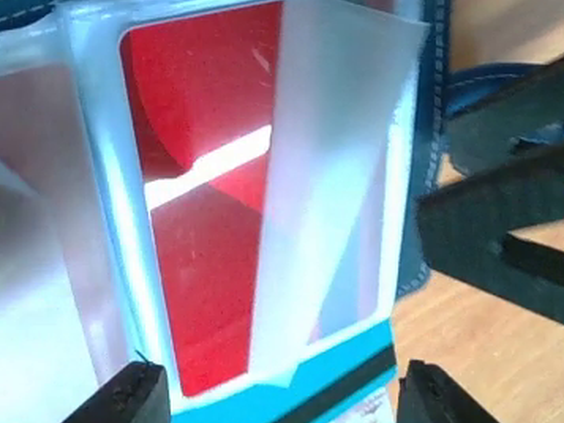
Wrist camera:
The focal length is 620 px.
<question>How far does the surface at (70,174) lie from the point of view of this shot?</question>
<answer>It's 102 mm away.</answer>
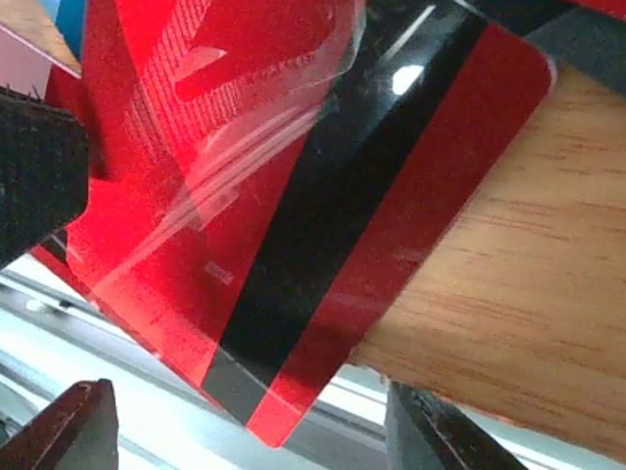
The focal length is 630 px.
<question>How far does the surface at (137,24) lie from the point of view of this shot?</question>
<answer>It's 77 mm away.</answer>
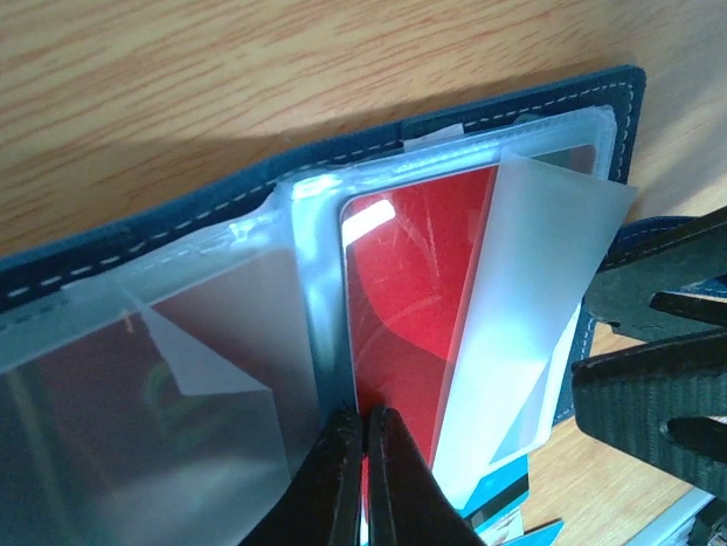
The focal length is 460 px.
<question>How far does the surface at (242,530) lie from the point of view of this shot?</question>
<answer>It's 95 mm away.</answer>
